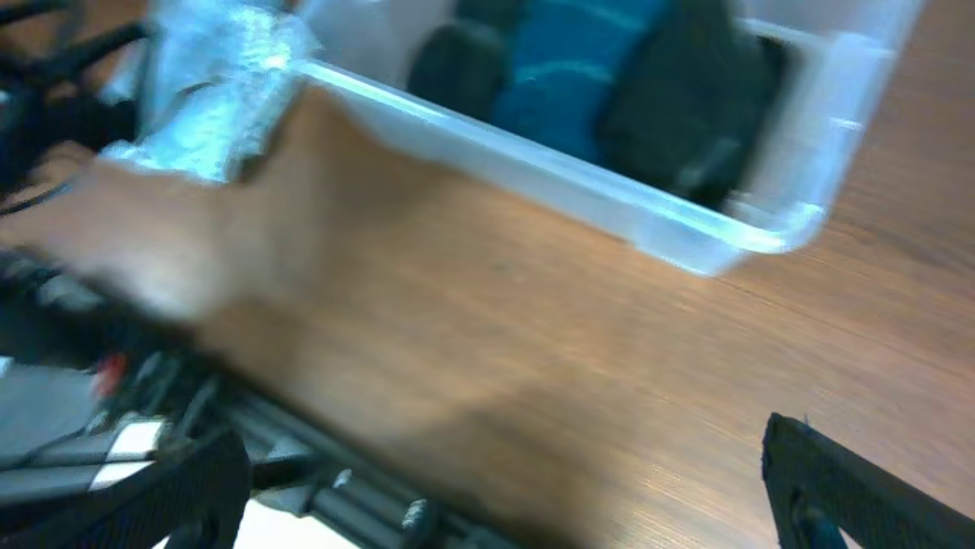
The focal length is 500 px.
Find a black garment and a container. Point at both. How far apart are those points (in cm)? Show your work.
Black garment: at (678, 128), depth ≈ 33.4 cm
Container: at (844, 35), depth ≈ 33.2 cm
Gap in the image plane ≈ 12.9 cm
Depth gap = 33.4 - 33.2 = 0.2 cm
Total distance = √(gap in the image plane² + depth gap²) = √(12.9² + 0.2²) = 12.9 cm
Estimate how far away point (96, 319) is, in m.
0.442
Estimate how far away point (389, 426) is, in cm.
41.7
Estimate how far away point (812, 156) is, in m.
0.291
